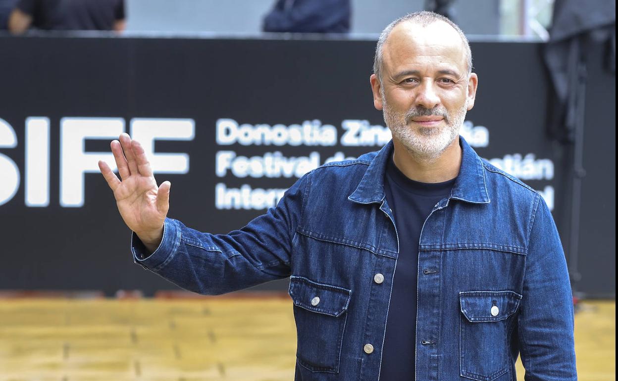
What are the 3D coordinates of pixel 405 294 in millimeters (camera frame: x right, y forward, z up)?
(227, 2082, -244)

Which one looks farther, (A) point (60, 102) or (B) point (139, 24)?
(B) point (139, 24)

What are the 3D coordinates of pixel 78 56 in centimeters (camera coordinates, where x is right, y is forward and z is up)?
(-149, 572, 87)

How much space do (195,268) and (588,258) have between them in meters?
4.31

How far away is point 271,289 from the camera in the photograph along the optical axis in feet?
19.6

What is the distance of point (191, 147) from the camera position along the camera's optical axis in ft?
18.9

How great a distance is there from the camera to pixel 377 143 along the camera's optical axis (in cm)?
578

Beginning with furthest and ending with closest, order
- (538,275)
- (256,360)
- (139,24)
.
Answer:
1. (139,24)
2. (256,360)
3. (538,275)

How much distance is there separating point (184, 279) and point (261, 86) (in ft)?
12.2

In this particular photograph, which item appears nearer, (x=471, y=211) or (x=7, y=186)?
(x=471, y=211)

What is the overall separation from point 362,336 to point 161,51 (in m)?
4.04

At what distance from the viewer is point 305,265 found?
2.21 metres

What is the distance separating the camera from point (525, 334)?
207 centimetres

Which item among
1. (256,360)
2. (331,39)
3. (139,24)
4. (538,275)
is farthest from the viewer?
(139,24)

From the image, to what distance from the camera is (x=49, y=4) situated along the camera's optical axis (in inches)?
253

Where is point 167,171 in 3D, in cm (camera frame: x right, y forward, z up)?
(-92, 573, 12)

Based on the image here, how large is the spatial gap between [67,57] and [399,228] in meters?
4.12

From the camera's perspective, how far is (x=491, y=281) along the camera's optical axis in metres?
2.06

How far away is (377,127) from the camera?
5770 millimetres

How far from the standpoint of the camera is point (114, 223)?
5.75 m

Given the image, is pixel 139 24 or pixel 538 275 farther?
pixel 139 24

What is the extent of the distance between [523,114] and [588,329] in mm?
1462

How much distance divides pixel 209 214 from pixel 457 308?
12.8 feet
